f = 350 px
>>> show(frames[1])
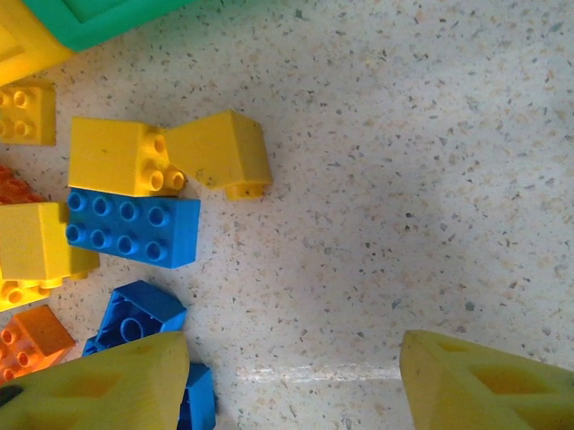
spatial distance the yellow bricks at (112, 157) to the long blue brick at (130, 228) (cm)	3.4
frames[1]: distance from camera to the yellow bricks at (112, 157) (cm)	15.1
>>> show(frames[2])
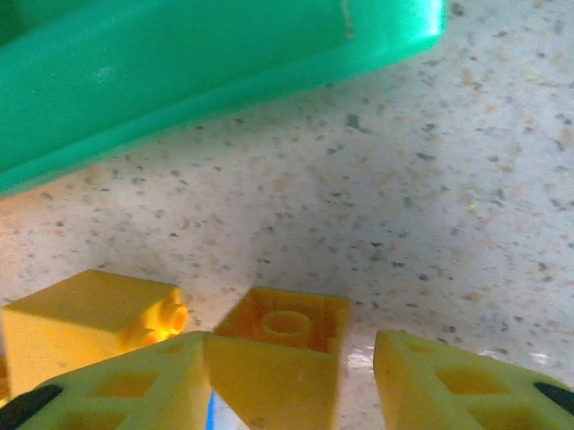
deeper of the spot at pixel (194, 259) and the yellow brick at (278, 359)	spot at pixel (194, 259)
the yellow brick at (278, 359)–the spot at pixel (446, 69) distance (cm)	8.0
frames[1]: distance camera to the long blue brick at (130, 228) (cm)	16.4
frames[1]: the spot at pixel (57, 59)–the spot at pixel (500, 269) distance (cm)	21.3
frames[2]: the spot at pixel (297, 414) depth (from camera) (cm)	8.1
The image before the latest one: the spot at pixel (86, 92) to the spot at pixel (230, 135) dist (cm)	11.3
